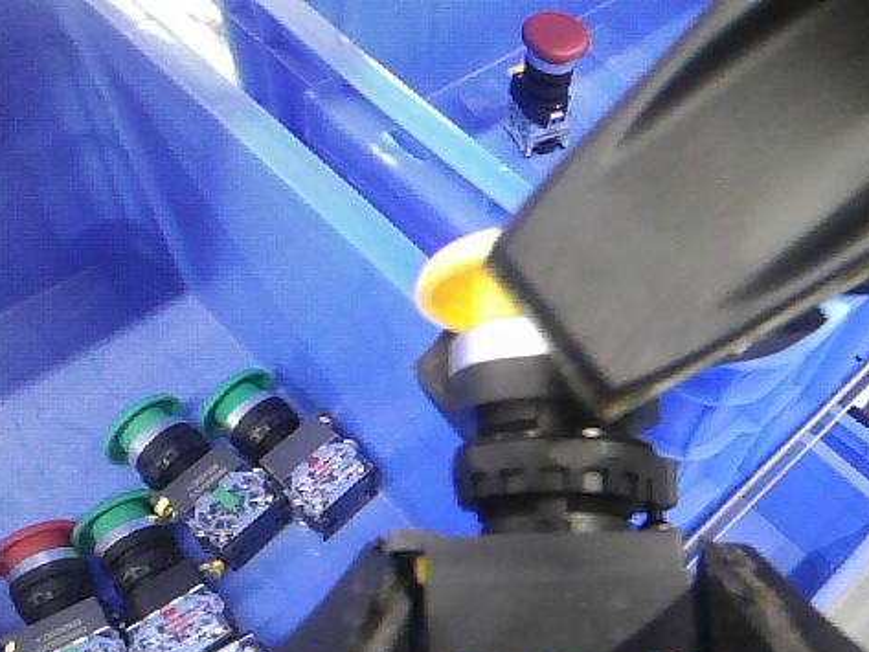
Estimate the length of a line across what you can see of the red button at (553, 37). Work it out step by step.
True size ≈ 3.8 cm
Edge pixels: (522, 37), (588, 37)
Size in pixels = 588 - 522 = 66 px
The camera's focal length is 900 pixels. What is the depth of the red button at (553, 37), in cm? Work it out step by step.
Depth = focal length · true size / size in pixels = 900 · 3.8 / 66 = 51.8 cm
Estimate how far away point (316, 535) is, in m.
0.403
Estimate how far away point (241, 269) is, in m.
0.385
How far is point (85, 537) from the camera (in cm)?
36.8
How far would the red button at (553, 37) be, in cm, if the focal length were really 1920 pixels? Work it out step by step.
Depth = focal length · true size / size in pixels = 1920 · 3.8 / 66 = 110.5 cm
